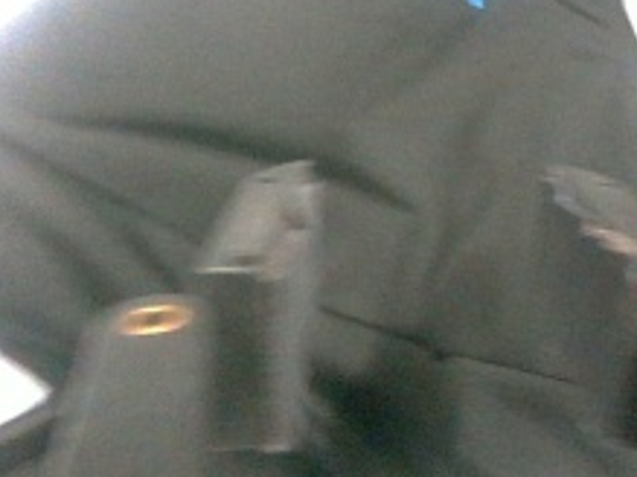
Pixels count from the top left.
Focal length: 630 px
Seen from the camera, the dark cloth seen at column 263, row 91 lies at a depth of 19 cm.
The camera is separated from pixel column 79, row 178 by 14 cm.
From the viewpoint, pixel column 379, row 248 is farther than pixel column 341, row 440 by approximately 4 cm.
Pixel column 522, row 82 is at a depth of 21 cm.
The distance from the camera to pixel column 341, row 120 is 19 cm.
